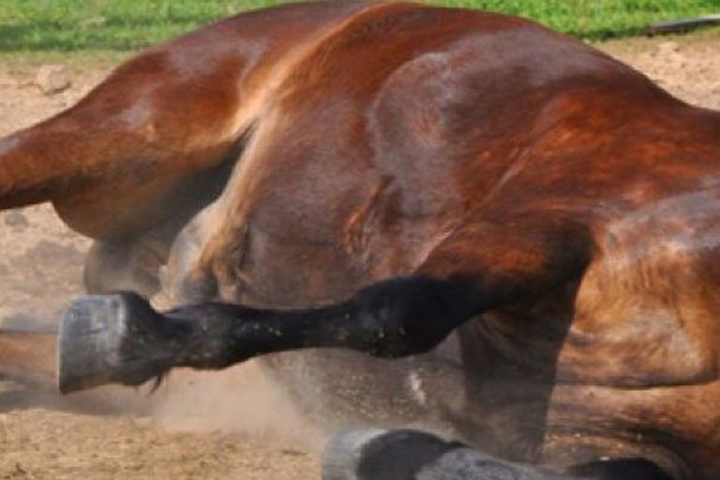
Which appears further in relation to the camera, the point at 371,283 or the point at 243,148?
the point at 243,148

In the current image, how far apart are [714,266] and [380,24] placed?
2.64m

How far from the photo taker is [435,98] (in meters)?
10.4

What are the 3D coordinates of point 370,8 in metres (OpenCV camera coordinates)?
(0.03, -0.64, 11.66)

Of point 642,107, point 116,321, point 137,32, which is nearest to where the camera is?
point 116,321

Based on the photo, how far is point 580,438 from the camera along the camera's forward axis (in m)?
9.07

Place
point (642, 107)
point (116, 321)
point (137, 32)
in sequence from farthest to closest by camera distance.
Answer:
point (137, 32) > point (642, 107) > point (116, 321)

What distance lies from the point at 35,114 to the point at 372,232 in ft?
20.1

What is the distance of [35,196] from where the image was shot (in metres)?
11.1

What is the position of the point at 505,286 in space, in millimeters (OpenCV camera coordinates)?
(305, 97, 8805)

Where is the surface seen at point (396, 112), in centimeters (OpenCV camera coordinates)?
(9, -32, 1044)

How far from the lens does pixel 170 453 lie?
9992mm

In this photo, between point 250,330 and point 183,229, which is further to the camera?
point 183,229

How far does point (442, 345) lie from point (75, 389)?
1.42m

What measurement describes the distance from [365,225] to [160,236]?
1510 mm

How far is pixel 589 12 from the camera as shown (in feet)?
65.2

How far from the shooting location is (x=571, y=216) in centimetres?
927

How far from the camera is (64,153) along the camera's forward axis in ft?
36.4

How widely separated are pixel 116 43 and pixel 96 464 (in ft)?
29.2

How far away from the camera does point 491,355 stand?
9.40m

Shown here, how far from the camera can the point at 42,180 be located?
11056 millimetres

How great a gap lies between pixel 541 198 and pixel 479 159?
0.60 m

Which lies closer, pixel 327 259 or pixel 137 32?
pixel 327 259
